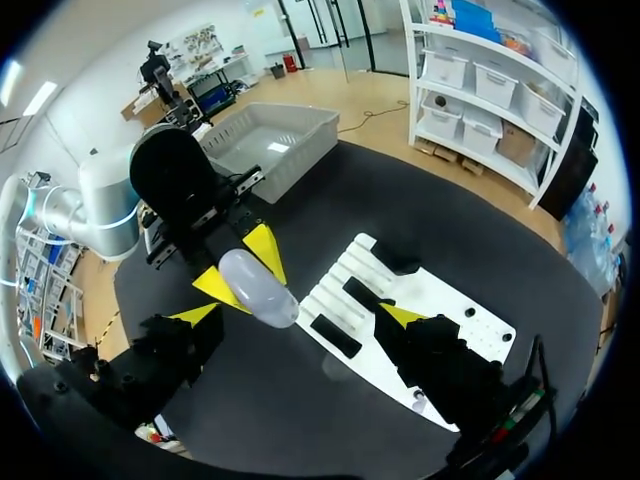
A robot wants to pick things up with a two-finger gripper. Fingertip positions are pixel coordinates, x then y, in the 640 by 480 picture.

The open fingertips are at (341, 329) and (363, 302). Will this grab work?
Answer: No

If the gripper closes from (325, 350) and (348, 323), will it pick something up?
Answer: Yes

